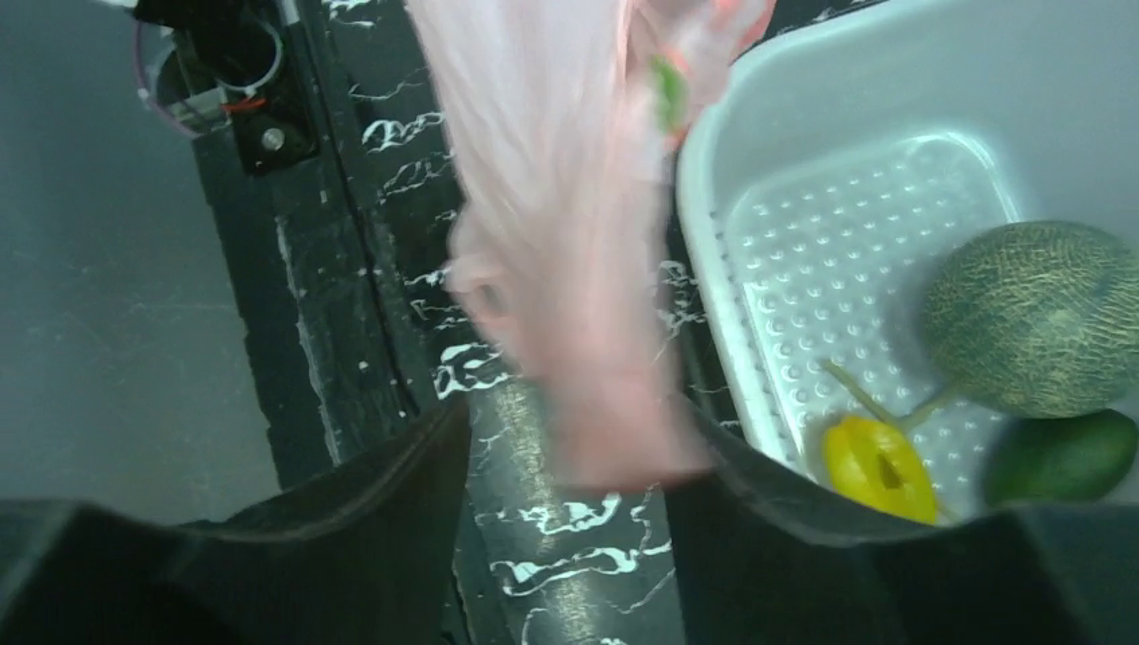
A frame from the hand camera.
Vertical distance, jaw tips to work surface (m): 0.305
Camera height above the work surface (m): 0.454
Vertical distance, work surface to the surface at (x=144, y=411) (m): 0.000
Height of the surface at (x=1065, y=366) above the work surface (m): 0.116
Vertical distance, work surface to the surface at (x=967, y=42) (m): 0.106
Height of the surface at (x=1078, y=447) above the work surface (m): 0.056
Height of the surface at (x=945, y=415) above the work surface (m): 0.000
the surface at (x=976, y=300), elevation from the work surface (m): 0.100
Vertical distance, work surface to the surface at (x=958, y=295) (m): 0.090
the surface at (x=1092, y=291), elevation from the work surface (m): 0.123
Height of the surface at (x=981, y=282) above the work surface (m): 0.100
